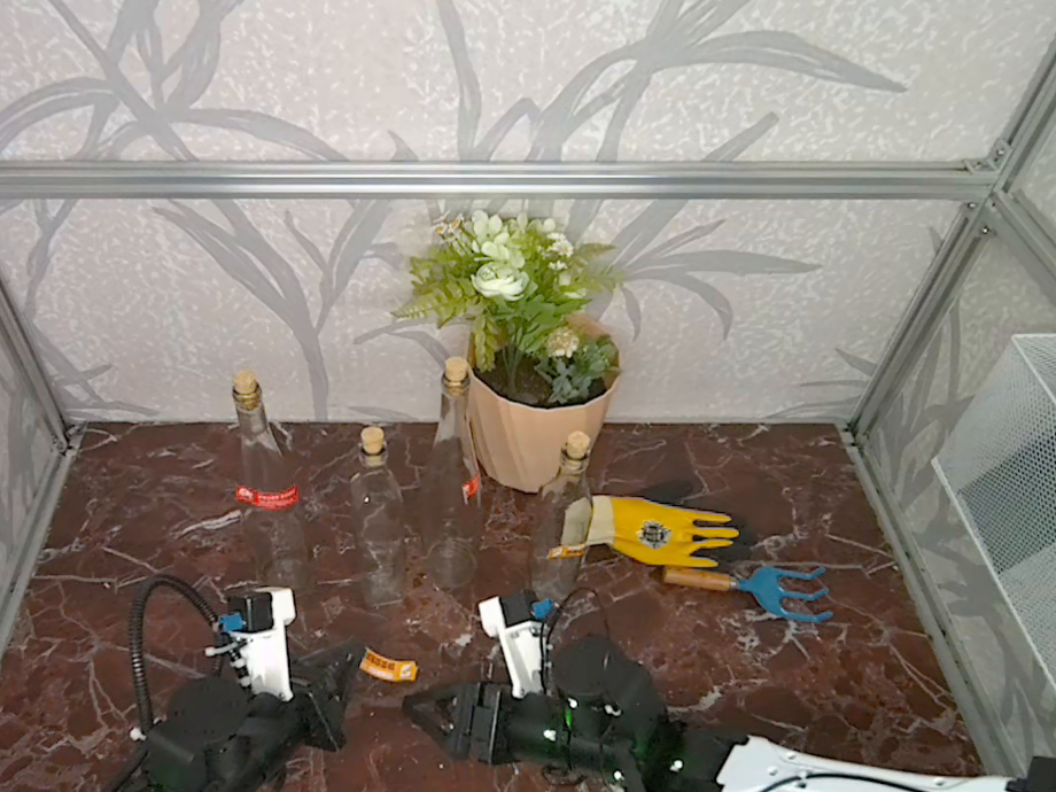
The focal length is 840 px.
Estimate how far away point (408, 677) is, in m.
0.80
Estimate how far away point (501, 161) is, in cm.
97.0
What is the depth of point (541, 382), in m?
1.11
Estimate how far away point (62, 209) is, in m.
1.01
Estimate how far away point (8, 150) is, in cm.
95.2
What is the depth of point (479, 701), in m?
0.70
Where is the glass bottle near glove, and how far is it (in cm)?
(565, 507), 107.5 cm
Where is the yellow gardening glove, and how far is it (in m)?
(636, 528), 1.094 m
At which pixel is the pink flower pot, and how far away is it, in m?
(518, 444), 1.065 m
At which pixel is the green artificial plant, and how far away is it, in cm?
(519, 288), 95.8 cm
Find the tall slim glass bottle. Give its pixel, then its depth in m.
(455, 506), 1.011 m
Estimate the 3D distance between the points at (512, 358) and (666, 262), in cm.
23.5
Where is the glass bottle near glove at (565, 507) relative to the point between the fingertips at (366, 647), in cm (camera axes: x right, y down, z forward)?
23.2, -12.7, 29.3
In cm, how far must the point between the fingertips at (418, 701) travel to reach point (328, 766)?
19.8
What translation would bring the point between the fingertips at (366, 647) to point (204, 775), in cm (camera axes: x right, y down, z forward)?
-10.4, 6.1, -17.4
